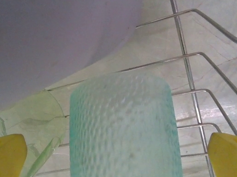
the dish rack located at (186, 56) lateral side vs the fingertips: right
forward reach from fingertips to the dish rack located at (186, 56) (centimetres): 9
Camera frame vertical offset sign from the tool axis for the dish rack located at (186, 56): up
